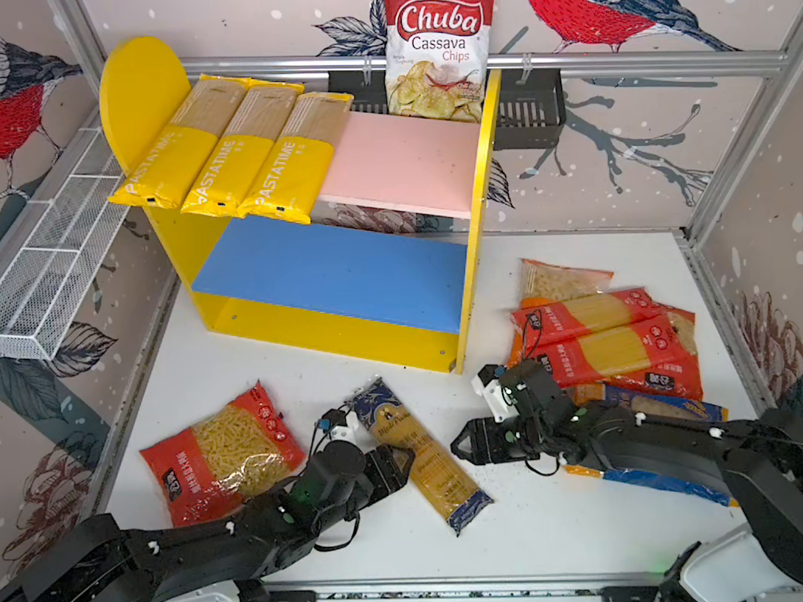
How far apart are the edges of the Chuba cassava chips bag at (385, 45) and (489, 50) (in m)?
0.17
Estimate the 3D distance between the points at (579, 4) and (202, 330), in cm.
91.7
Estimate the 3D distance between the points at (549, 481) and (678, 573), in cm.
24.5
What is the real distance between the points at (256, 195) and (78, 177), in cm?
36.8
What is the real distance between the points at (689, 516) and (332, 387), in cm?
62.2
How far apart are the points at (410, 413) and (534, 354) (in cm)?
24.9
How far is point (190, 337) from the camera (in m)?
1.06
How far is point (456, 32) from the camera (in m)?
0.86
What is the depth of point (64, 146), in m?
0.87
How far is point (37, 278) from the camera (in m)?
0.75
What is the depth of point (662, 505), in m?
0.85
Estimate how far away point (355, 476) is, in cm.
66.6
